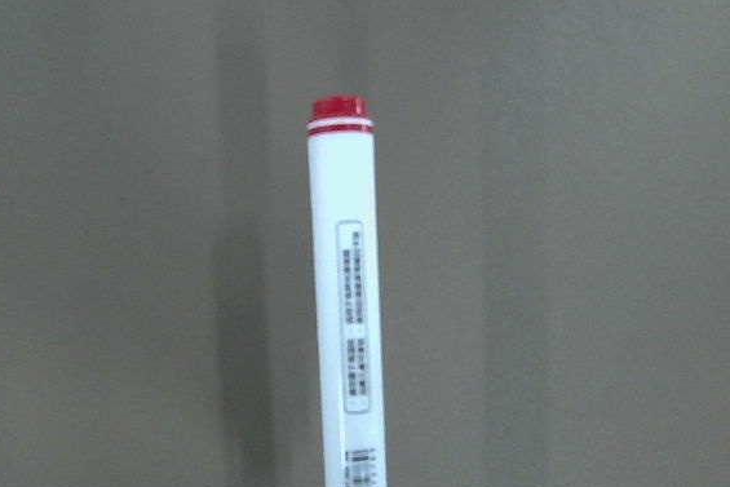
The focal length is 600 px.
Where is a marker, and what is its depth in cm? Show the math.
Pixel: (340, 127)
Edge pixels: (318, 337), (380, 334)
Apparent size = √((380 - 318)² + (337 - 334)²) = 62 px
Actual size ≈ 1.4 cm
Depth = focal length · actual size / apparent size = 600 · 1.4 / 62 = 13.5 cm
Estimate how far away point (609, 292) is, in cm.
22.4
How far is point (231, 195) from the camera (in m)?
0.218
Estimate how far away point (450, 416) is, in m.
0.222
